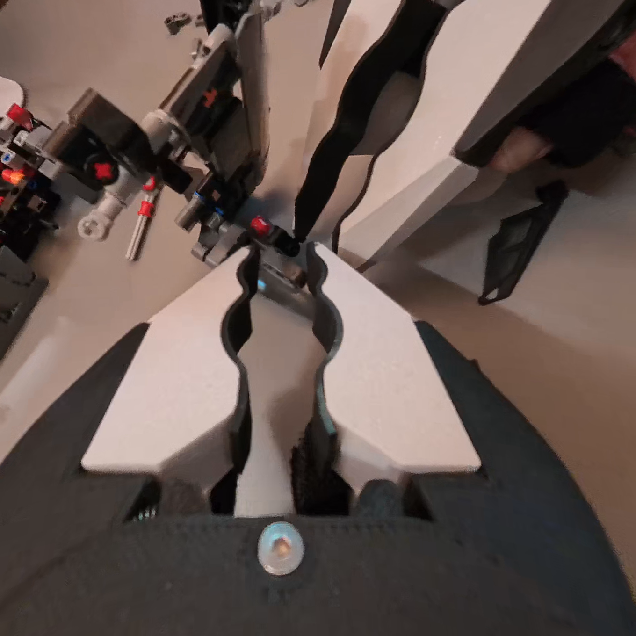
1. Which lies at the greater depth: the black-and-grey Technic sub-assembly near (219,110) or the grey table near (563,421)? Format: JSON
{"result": "grey table"}
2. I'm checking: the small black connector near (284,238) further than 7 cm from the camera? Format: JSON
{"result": true}
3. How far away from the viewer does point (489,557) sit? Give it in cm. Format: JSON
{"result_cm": 5.3}
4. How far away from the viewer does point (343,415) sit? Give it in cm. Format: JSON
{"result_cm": 7.4}
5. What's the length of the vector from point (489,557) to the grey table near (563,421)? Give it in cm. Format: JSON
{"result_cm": 11.4}
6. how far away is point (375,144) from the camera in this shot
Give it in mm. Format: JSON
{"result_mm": 155}
